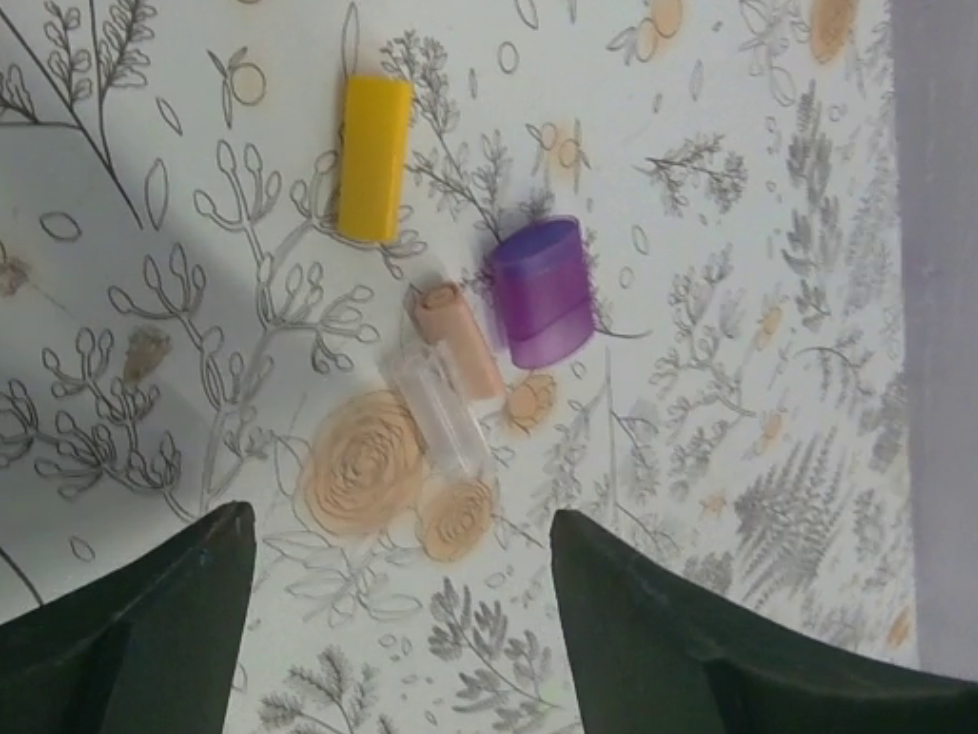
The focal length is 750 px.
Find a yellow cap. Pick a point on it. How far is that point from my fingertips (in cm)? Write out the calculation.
Where the fingertips would meet: at (400, 523), depth ≈ 14.9 cm
Yellow cap: at (377, 101), depth ≈ 14.1 cm
Ahead = object depth - fingertip depth = 14.1 - 14.9 = -0.8 cm
Right of the fingertips ≈ -0.4 cm
Down from the fingertips ≈ -8.1 cm
Distance = √(ahead² + right² + down²) = √((-0.8)² + (-0.4)² + (-8.1)²) = 8.1 cm
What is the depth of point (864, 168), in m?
0.289
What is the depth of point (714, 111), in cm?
21.7
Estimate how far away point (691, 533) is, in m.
0.311
